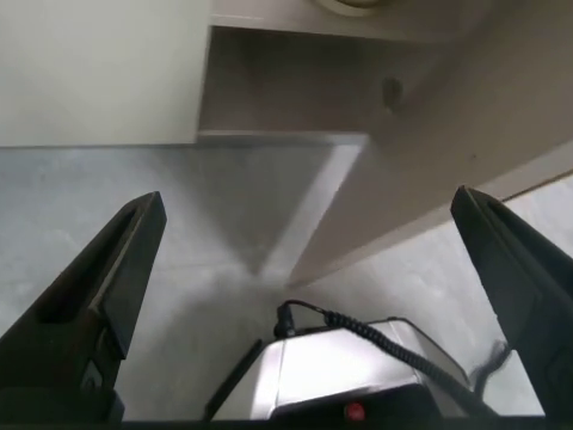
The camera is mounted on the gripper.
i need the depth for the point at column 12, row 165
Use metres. 0.715 m
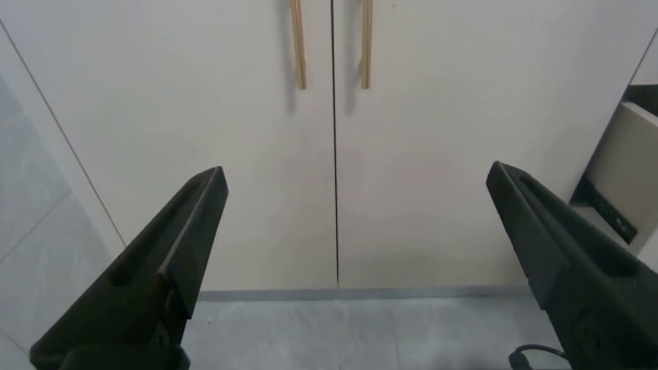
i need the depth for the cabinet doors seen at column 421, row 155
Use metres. 0.494 m
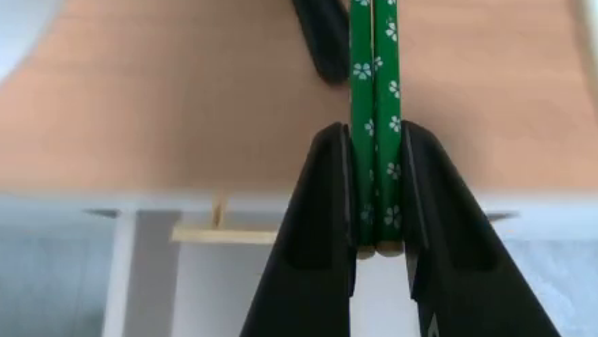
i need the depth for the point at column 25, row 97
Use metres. 0.185 m
